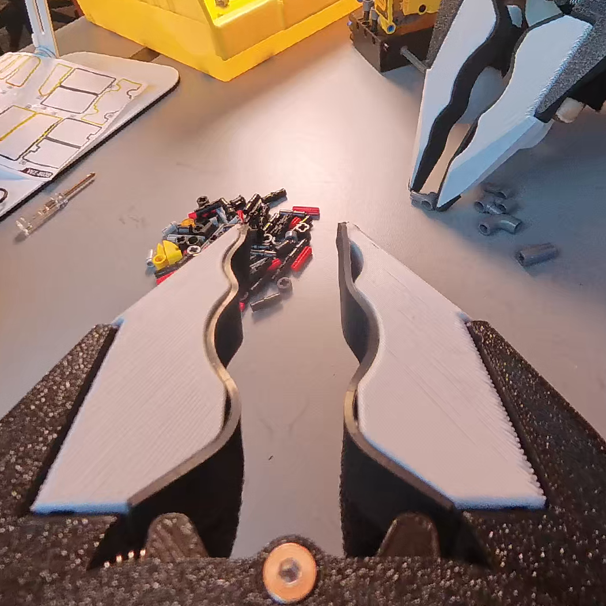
Prompt: With point <303, 454> as zero, what's the depth of point <538, 138> (cm)? Roughly is fine. Reply in plain English.
Response: 6 centimetres farther.

Prompt: With point <571, 508> as zero, what's the depth of point <313, 417> (cm)? Roughly is fine. Reply in plain English.
Response: 13 centimetres farther.

Prompt: With point <205, 316> as zero, what's the depth of point <45, 167> (cm)? Roughly is fine. Reply in plain English.
Response: 23 centimetres farther.

